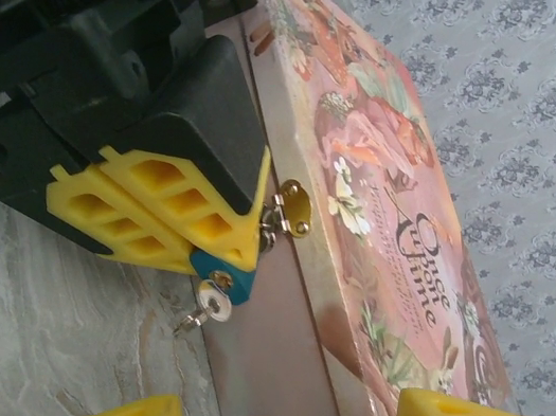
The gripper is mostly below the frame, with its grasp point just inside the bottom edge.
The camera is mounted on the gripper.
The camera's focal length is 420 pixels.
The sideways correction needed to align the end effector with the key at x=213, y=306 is 2.5 cm left.
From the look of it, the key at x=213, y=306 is 13.8 cm from the camera.
